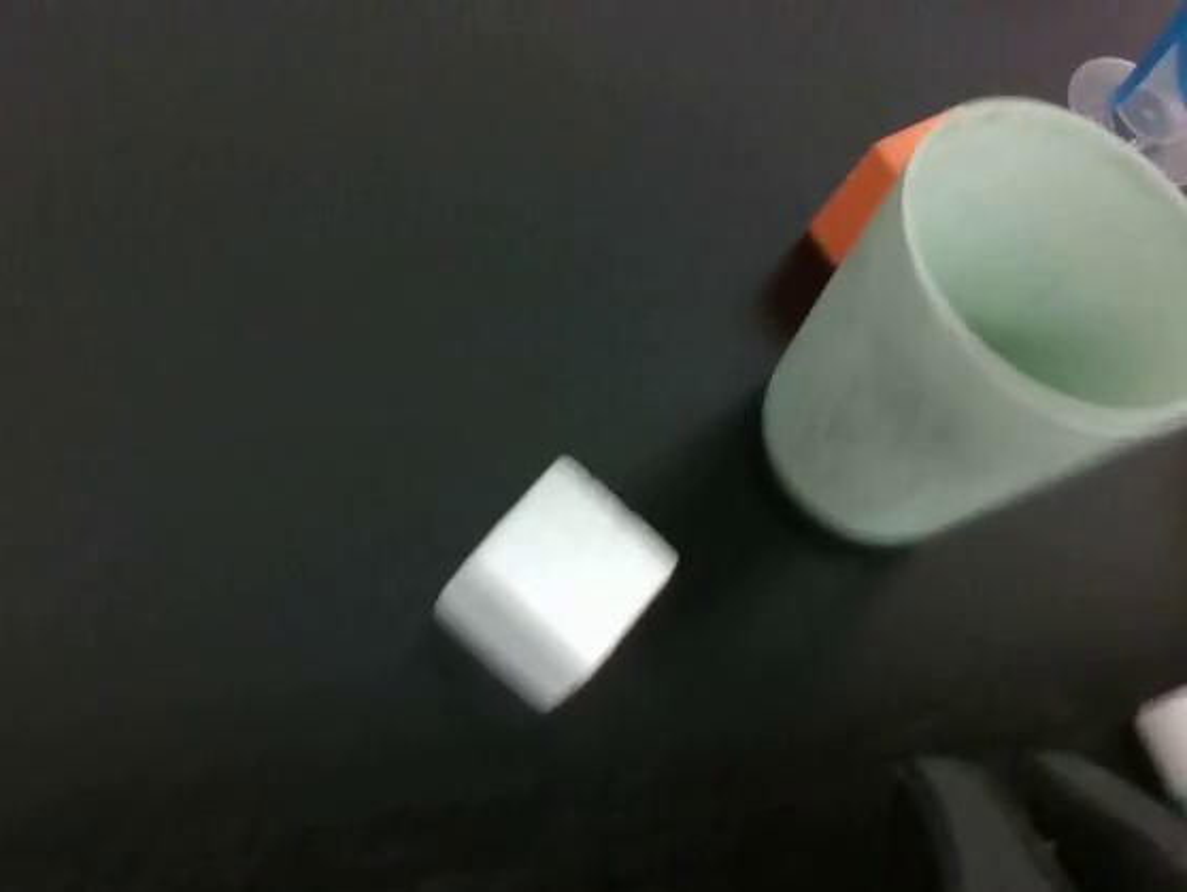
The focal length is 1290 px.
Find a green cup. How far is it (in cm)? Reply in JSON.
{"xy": [954, 362], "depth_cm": 26.1}
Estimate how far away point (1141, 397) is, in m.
0.288
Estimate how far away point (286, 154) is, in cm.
35.3
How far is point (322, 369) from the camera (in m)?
0.324
